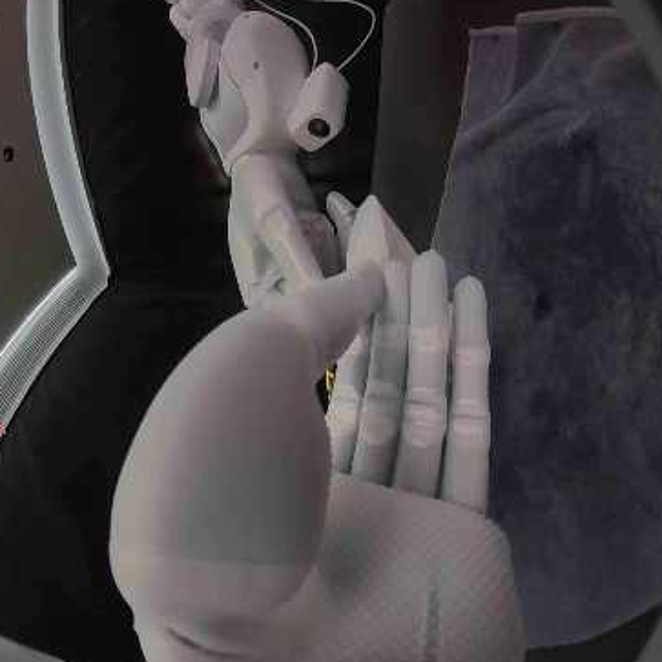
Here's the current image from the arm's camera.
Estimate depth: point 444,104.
23.6 centimeters
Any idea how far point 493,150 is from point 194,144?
122.6 centimeters
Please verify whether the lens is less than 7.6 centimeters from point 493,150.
No
